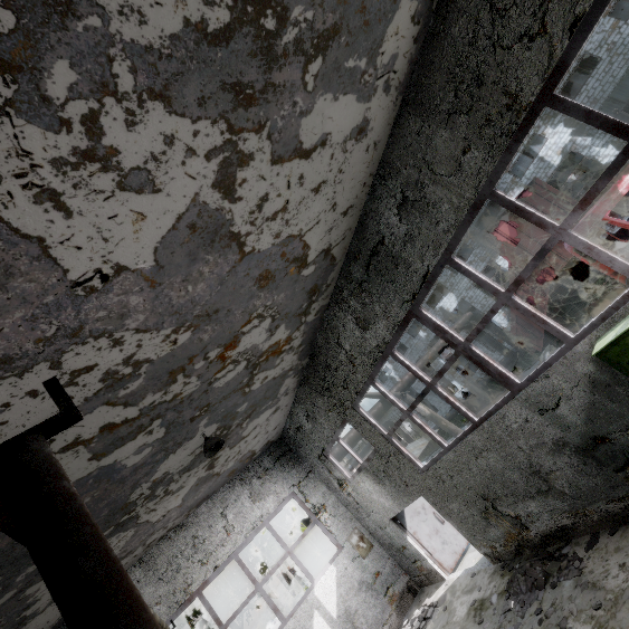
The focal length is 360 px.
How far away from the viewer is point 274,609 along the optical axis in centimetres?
1063

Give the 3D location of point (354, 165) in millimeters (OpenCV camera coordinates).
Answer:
(658, -2432, 5859)

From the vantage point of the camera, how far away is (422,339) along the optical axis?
37.2m

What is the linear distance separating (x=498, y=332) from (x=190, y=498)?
21.0 metres

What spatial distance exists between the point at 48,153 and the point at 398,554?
1380 cm

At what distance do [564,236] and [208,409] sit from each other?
709cm

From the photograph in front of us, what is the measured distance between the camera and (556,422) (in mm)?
6143

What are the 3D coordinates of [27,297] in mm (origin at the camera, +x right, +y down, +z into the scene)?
(-2610, -151, 3288)

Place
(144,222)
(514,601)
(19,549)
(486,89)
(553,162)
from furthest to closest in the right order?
(553,162), (514,601), (19,549), (486,89), (144,222)

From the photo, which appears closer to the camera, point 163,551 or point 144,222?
point 144,222

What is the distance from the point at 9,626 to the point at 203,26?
10.9 m

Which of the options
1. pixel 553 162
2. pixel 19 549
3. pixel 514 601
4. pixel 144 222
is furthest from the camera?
pixel 553 162

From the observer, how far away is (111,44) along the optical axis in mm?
2575

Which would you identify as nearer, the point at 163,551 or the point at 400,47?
the point at 400,47

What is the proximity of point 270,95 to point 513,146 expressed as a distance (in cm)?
342

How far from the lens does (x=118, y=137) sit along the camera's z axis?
118 inches

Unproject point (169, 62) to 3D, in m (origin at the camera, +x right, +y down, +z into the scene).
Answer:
(-1.17, -2.04, 2.92)

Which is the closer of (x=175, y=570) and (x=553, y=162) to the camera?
(x=175, y=570)

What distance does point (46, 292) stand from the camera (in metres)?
3.38

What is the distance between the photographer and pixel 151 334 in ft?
15.8

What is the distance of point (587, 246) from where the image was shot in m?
4.84

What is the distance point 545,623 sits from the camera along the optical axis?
5.94m

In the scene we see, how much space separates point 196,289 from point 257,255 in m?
1.08
